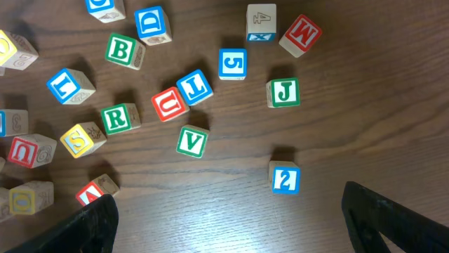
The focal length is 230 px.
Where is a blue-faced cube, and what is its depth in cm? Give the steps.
Pixel: (151, 20)
Edge pixels: (137, 29), (168, 22)
Size in the image = √((168 - 137)² + (29 - 22)²) = 32 px
Physical size ≈ 3.4 cm
Depth = focal length × physical size / size in the image = 230 × 3.4 / 32 = 24.4 cm
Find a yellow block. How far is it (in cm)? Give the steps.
Pixel: (77, 141)
Edge pixels: (68, 131), (85, 151)
Size in the image = √((85 - 68)² + (151 - 131)²) = 26 px
Physical size ≈ 2.9 cm
Depth = focal length × physical size / size in the image = 230 × 2.9 / 26 = 25.7 cm
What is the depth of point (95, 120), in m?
0.286
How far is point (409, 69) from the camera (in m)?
0.270
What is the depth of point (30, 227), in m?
0.300
